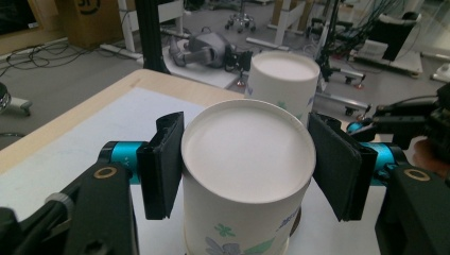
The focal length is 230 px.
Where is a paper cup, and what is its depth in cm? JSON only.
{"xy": [248, 151], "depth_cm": 9.5}
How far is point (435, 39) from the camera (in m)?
2.990
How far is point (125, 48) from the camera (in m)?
2.139
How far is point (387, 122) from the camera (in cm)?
25.5
